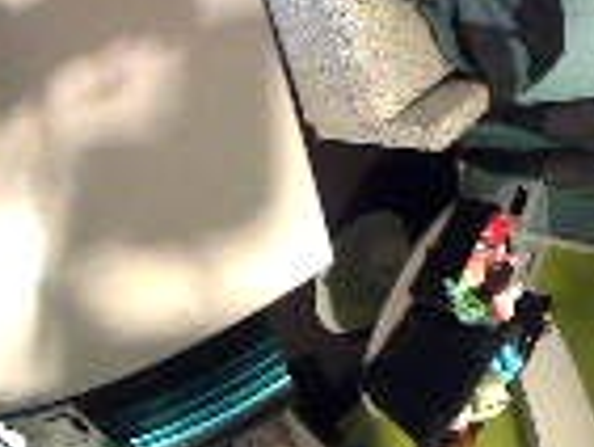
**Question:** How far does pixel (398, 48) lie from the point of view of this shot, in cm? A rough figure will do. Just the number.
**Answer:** 75

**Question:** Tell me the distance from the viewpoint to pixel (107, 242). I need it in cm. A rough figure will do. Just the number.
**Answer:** 22

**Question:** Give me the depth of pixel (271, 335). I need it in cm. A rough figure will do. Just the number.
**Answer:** 40

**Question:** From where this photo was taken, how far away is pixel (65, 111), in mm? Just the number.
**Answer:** 176

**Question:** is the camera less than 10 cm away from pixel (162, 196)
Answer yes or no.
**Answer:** no

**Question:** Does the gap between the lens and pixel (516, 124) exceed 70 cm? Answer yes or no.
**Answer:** yes

